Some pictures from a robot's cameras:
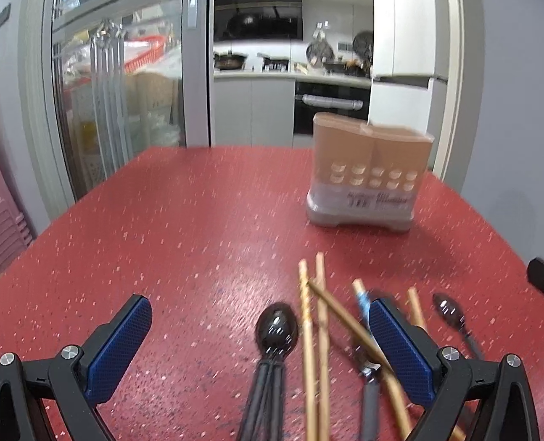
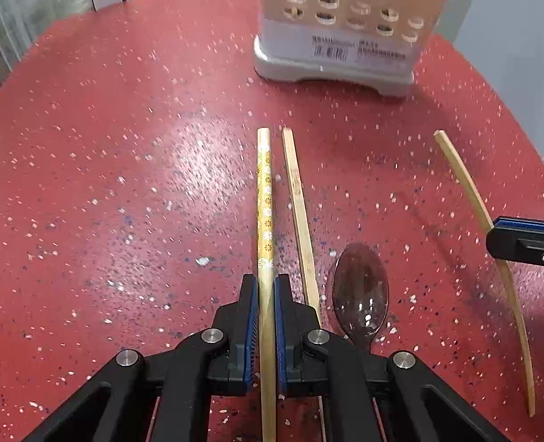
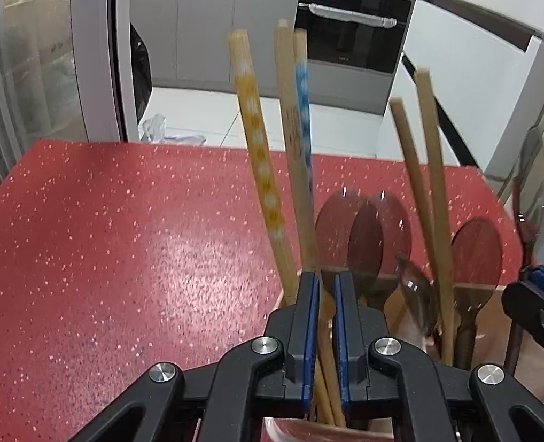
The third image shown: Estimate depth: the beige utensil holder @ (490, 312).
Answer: Approx. 15.6 cm
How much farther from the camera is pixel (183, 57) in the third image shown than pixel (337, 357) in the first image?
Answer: 156.5 cm
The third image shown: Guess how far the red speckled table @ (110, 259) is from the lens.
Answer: Approx. 30.6 cm
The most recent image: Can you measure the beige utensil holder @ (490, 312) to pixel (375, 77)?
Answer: Approx. 176.7 cm
